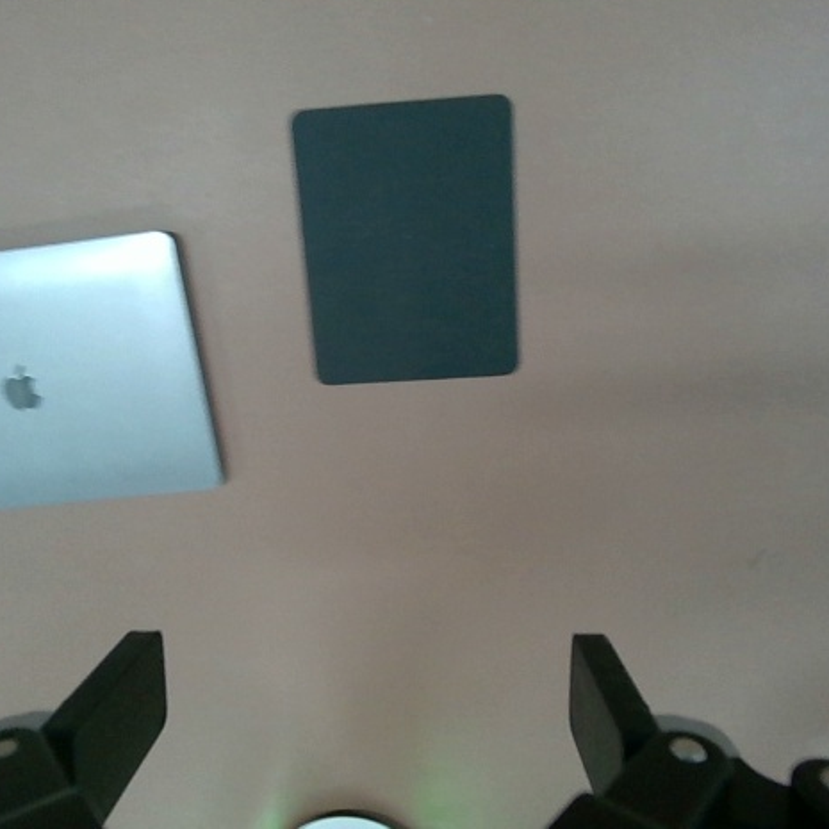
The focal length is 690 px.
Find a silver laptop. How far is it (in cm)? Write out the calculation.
Pixel: (15, 378)
Edge pixels: (6, 252), (39, 503)
Apparent size = √((39 − 6)² + (503 − 252)²) = 253 px
Actual size ≈ 21.2 cm
Distance from the camera = focal length × actual size / apparent size = 690 × 21.2 / 253 = 57.8 cm
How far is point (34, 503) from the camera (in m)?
0.60
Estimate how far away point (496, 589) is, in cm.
61.2
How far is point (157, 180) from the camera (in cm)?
52.4
